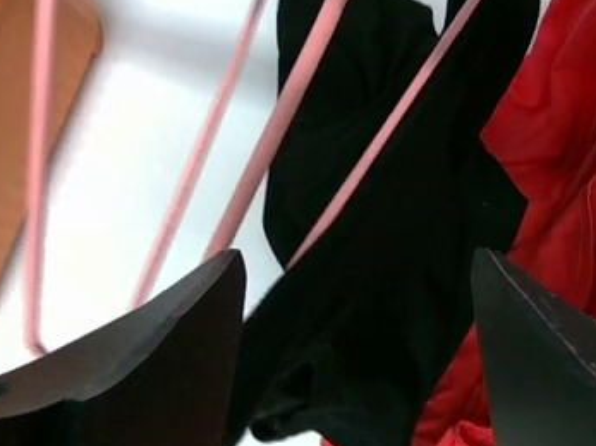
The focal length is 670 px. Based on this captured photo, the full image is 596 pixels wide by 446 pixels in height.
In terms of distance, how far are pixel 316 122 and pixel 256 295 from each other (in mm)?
145

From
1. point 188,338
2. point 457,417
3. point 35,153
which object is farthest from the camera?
point 35,153

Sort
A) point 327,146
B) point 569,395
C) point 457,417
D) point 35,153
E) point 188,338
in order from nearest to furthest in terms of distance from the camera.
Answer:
point 569,395 < point 188,338 < point 457,417 < point 327,146 < point 35,153

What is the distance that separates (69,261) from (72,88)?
14.5 centimetres

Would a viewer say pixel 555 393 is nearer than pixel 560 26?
Yes

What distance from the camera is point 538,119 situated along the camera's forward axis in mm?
486

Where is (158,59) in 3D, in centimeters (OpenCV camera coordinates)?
(-12.1, -14.5, 59.6)

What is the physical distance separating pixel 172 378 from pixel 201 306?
1.7 cm

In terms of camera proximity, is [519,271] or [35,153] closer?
[519,271]

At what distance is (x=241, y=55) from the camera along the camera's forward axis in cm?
57.6

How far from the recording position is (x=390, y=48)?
0.534 meters

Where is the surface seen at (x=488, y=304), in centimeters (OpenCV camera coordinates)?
(3.8, 1.6, 13.1)

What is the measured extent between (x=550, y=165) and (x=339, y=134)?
15.7cm

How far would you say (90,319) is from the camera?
566 millimetres

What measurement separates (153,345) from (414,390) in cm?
38.2

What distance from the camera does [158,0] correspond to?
0.607m

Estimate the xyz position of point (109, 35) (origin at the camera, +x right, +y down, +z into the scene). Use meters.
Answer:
(-0.168, -0.169, 0.610)

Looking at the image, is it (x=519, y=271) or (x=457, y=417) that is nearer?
(x=519, y=271)

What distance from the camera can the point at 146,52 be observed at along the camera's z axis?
599mm

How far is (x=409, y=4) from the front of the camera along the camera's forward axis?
554mm

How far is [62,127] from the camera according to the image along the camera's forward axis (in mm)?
601

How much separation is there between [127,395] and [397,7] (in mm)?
523

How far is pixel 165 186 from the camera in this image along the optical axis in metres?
0.574
